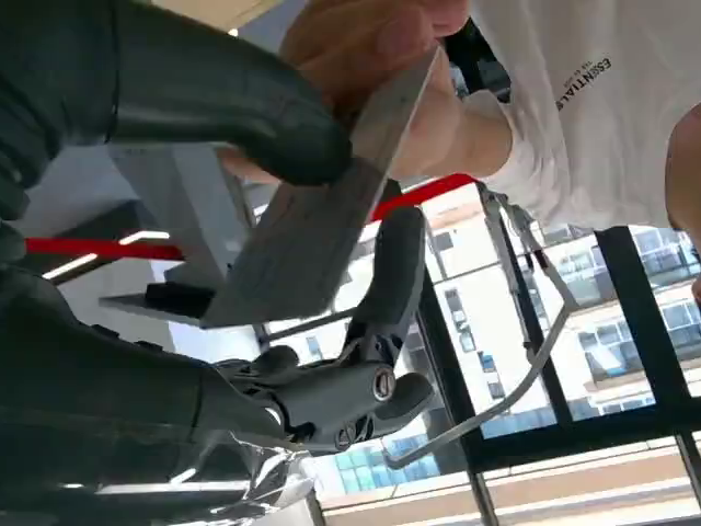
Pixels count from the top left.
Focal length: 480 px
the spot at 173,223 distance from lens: 120.5 cm.
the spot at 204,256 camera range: 119.2 cm.
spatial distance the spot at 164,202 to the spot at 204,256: 17.6 cm.
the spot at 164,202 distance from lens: 120.7 cm.
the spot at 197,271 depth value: 119.9 cm.
